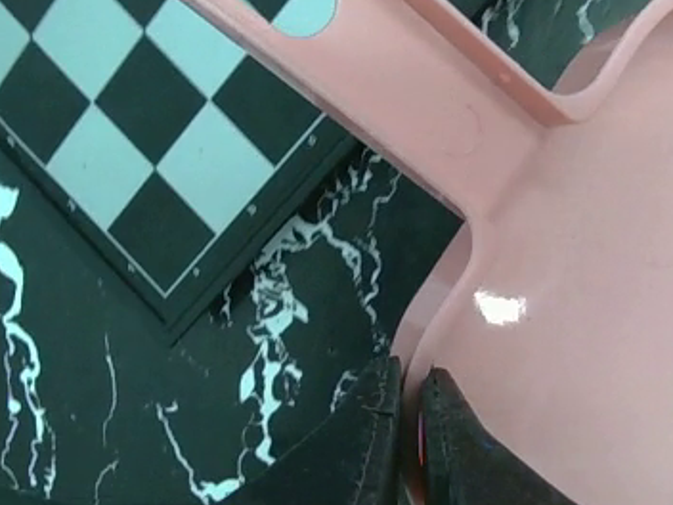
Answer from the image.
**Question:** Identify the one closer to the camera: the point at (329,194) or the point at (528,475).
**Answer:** The point at (528,475)

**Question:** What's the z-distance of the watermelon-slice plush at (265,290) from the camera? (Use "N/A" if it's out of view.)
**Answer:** N/A

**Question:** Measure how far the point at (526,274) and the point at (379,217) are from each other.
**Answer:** 0.135 meters

